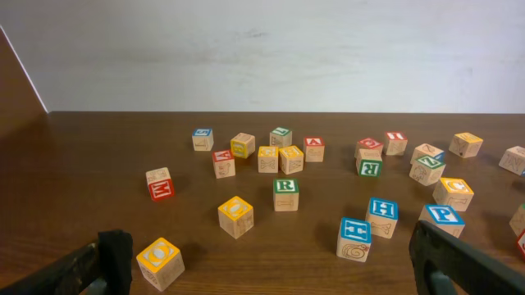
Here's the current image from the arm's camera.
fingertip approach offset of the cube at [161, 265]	3.9 in
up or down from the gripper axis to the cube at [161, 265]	down
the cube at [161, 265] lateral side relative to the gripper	left
